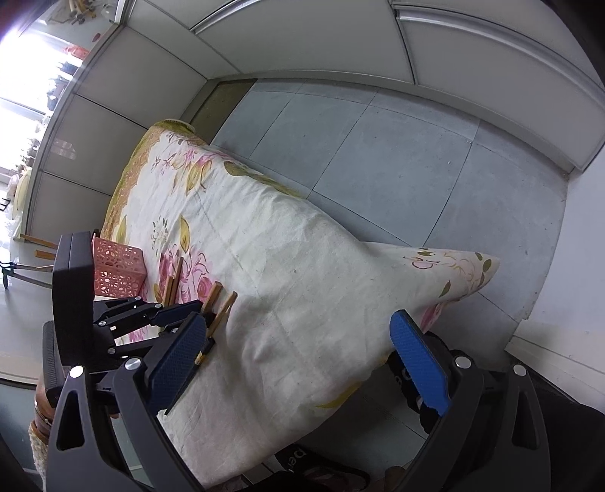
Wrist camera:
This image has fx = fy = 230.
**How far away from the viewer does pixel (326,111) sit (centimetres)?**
Approximately 58.9 cm

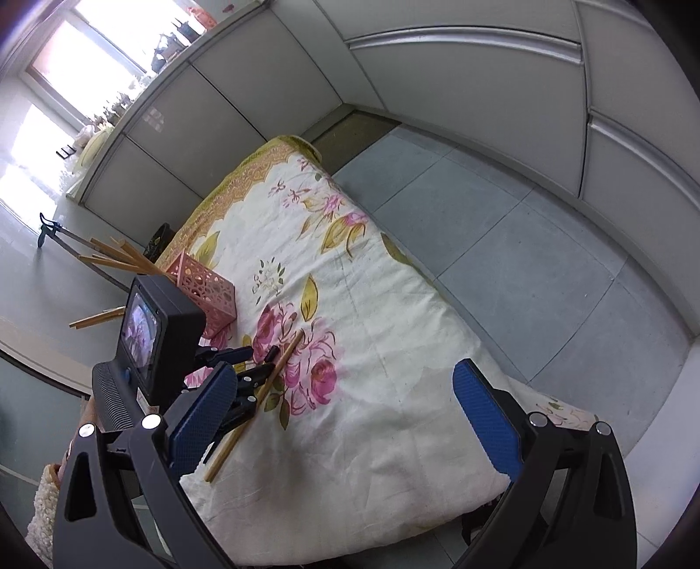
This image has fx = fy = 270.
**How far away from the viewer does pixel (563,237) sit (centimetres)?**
Approximately 43.3 cm

